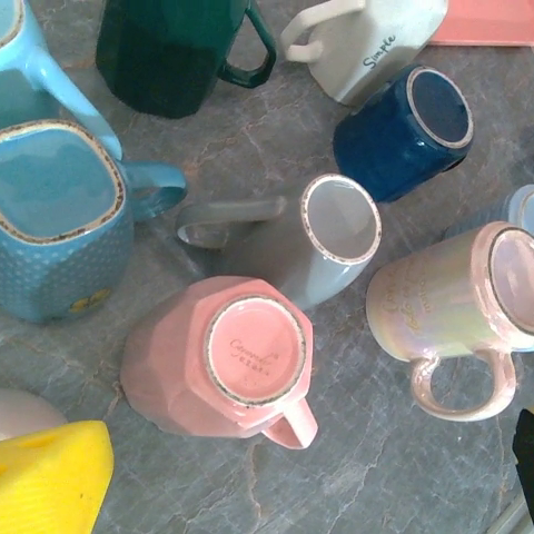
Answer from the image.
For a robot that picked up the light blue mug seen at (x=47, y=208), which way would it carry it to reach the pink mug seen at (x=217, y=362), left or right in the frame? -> right
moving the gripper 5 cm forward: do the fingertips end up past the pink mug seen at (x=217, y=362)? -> no
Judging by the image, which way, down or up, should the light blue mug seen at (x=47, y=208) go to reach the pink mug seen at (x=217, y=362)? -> down
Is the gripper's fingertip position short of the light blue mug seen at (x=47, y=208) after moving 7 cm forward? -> yes
